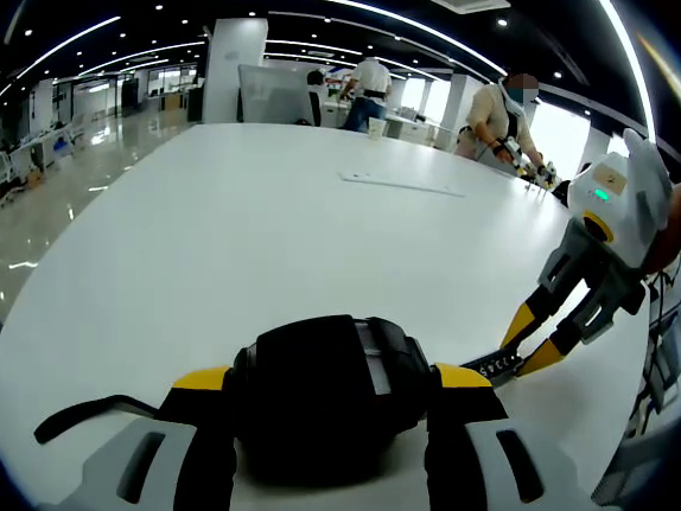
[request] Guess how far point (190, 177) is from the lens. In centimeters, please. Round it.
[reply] 39
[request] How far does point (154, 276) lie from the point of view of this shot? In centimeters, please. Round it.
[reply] 19
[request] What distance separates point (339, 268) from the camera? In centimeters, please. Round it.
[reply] 26
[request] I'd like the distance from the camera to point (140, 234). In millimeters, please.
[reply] 237
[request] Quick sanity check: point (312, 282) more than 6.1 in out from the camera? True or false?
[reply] True.
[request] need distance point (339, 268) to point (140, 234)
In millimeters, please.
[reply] 248
